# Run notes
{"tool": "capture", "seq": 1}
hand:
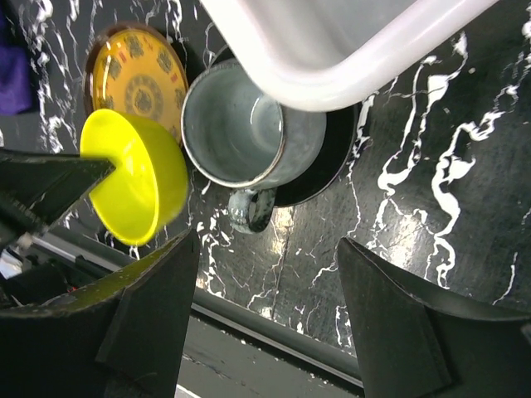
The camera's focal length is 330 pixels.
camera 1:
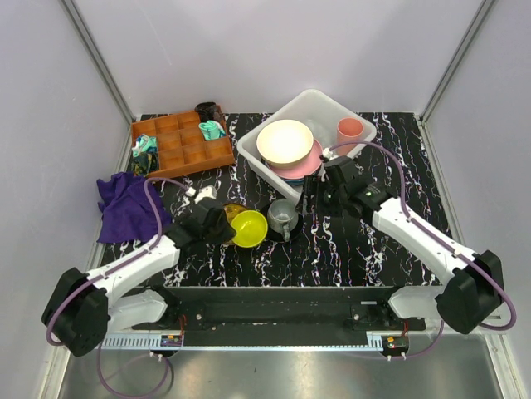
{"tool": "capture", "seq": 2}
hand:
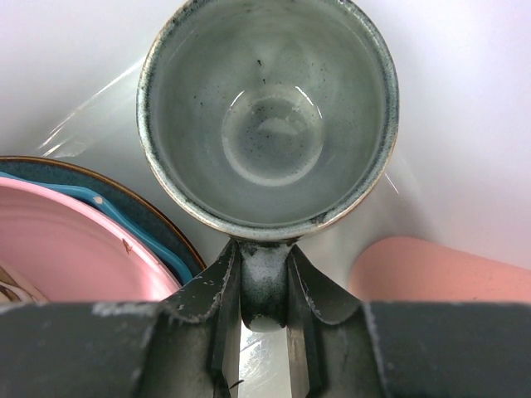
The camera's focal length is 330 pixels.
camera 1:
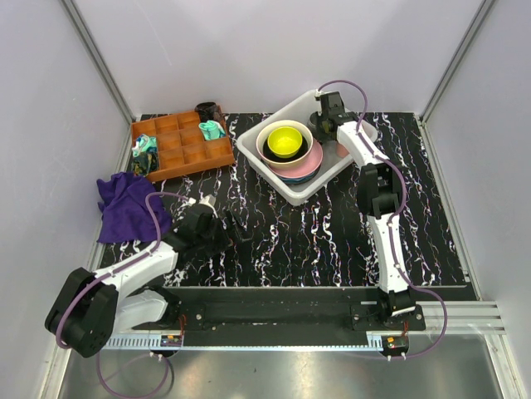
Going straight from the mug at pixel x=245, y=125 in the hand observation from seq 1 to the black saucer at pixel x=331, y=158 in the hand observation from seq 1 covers 83 mm.
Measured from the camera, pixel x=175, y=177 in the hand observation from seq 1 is 258 mm away.
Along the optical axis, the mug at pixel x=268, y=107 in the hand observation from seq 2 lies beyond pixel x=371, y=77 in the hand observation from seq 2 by 30 mm.
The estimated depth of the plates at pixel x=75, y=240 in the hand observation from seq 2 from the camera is 152 mm.
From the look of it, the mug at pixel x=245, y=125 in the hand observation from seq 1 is 286 mm from the camera.
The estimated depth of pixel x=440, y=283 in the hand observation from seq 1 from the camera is 266 mm.
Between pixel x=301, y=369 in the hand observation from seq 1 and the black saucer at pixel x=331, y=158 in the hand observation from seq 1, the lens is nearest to the black saucer at pixel x=331, y=158 in the hand observation from seq 1.
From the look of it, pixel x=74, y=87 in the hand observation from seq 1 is 392 mm from the camera.
